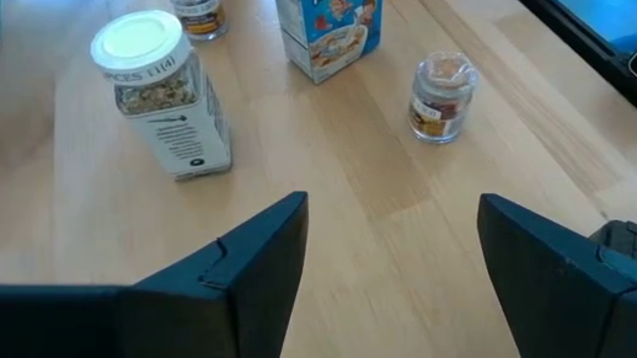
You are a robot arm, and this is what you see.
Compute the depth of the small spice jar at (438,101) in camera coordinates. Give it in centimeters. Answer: Depth: 25.8 centimeters.
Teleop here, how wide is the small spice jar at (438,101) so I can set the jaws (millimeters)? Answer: Maybe 39 millimeters.
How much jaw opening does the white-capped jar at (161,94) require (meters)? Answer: roughly 0.048 meters
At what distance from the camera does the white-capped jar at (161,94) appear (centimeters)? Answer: I'd estimate 20.6 centimeters.
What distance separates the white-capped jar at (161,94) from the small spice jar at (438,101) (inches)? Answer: Roughly 6.4 inches in a straight line.
